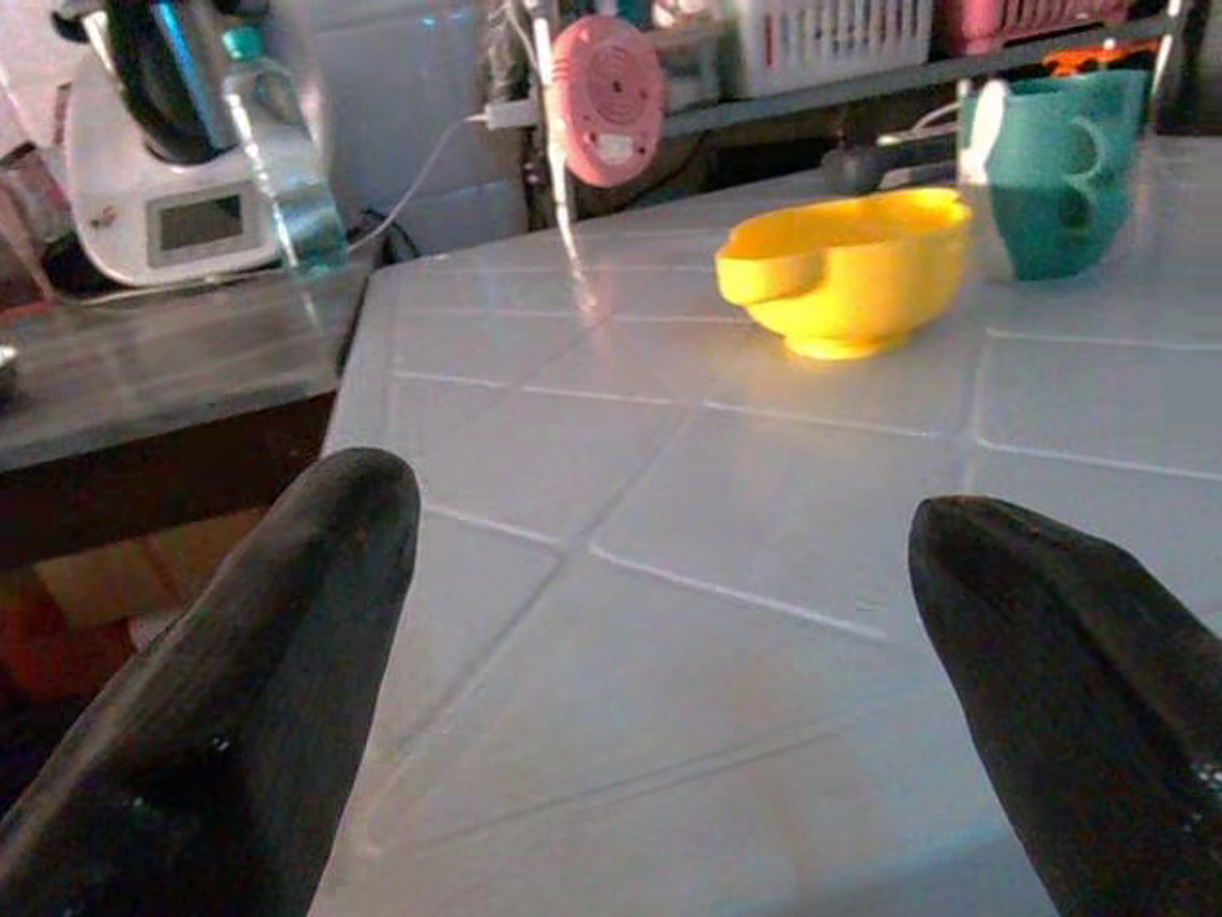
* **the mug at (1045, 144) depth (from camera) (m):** 0.351
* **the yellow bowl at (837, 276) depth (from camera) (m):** 0.307
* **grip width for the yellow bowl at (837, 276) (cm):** 10.3
